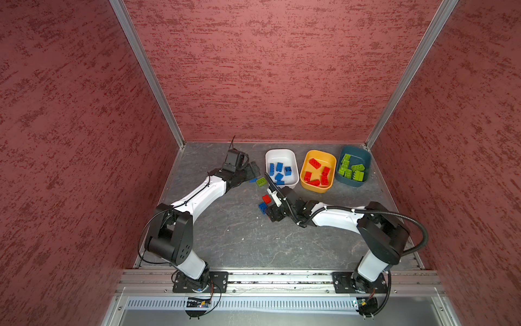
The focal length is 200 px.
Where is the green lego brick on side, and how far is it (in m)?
(358, 176), 1.044 m
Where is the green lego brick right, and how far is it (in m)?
(346, 161), 1.113 m
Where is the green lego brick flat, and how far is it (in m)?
(358, 167), 1.098 m
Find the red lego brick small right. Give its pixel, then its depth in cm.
(313, 162), 112.1 cm
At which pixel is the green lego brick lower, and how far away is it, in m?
(345, 165), 1.081 m
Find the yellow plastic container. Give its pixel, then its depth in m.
(318, 171), 1.097 m
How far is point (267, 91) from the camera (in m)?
0.991
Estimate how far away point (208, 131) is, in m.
1.214
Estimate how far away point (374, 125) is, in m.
1.168
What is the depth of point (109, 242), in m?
0.703
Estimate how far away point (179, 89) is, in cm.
98.9
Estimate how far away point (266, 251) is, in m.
0.832
